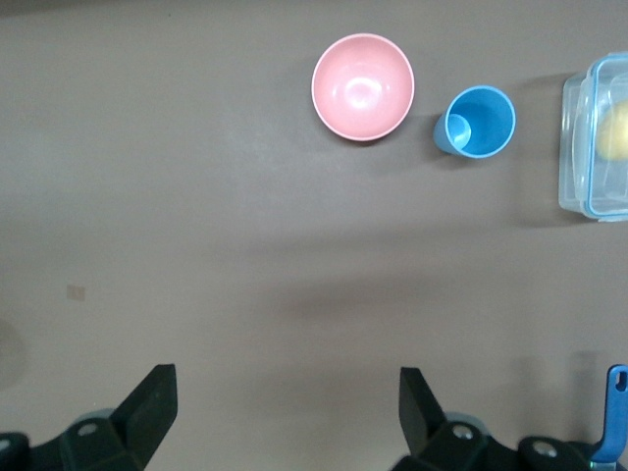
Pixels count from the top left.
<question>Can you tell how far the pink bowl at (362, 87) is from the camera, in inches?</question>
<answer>21.2 inches from the camera.</answer>
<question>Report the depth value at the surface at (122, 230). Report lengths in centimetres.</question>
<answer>I'd estimate 59.1 centimetres.</answer>
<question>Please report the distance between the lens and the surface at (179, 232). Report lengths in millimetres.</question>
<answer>That's 588 millimetres.</answer>
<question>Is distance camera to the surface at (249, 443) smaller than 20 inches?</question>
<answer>No.</answer>
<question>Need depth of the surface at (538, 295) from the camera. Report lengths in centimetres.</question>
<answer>About 58.4 centimetres from the camera.</answer>
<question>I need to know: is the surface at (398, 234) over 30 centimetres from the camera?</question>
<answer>Yes.</answer>
